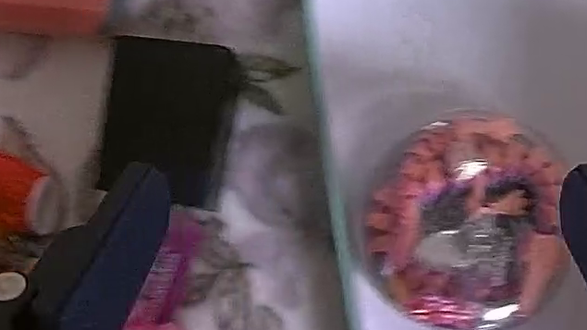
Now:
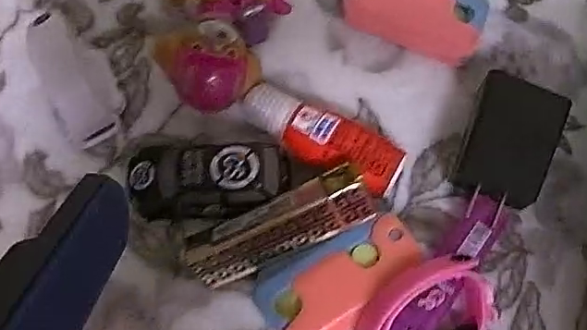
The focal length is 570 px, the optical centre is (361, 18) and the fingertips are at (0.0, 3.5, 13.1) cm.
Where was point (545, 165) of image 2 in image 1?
[212, 144]
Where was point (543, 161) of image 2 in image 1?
[203, 140]
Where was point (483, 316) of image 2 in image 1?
out of view
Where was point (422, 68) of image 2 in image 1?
[71, 55]
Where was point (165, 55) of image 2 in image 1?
out of view
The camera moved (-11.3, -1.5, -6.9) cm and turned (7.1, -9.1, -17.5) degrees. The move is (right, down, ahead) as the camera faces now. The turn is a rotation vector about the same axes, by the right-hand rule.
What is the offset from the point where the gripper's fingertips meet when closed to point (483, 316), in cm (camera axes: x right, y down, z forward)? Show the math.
Same point in image 1: out of view, so can't triangulate
Depth ≈ 20.6 cm
Right of the camera ≈ 5.0 cm
Down from the camera ≈ 12.2 cm
Offset = (right, down, depth) - fingertips = (5.0, 12.2, 20.6) - (0.0, 3.5, 13.1) = (5.0, 8.7, 7.5) cm
Is that point where the fingertips would close? no
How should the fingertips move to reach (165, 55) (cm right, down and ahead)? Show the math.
Same point in image 1: out of view, so can't triangulate
Depth ≈ 24.3 cm
Right of the camera ≈ -8.7 cm
Down from the camera ≈ 1.6 cm
Offset = (right, down, depth) - fingertips = (-8.7, 1.6, 24.3) - (0.0, 3.5, 13.1) = (-8.7, -1.9, 11.2) cm
Is that point where the fingertips would close? no
